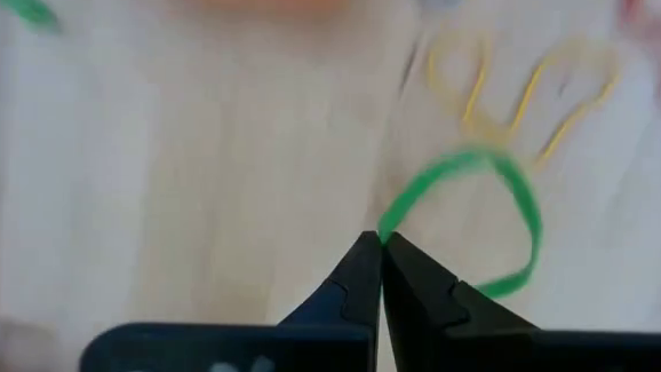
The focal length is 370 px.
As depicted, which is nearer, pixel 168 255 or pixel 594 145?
pixel 594 145

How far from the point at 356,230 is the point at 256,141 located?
0.270 ft

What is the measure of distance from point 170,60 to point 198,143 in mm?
52

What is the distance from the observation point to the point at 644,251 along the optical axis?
220mm

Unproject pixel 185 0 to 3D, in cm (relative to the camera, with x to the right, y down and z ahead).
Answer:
(-8.4, -10.8, 21.5)

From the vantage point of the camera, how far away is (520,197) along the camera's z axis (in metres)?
0.220

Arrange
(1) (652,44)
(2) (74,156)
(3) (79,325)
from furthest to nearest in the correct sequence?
(3) (79,325), (2) (74,156), (1) (652,44)

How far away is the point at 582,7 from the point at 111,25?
0.887 feet

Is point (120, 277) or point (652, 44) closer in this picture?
point (652, 44)

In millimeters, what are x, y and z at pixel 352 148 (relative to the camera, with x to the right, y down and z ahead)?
(13, -23, 222)

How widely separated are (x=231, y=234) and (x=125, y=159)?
8.2 cm

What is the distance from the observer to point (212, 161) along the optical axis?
231 millimetres

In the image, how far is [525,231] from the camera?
223 mm

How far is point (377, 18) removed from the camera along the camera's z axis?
0.208 meters

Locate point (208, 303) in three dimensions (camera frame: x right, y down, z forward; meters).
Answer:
(-0.081, 0.079, 0.248)

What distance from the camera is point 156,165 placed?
0.234m

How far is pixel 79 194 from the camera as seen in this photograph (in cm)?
24.1

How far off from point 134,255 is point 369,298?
0.747 ft

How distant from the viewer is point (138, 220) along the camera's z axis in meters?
0.241

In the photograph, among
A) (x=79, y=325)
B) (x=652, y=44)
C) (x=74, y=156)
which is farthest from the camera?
(x=79, y=325)

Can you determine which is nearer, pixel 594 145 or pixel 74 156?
pixel 594 145

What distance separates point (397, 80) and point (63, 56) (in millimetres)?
204

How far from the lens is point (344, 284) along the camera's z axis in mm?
71
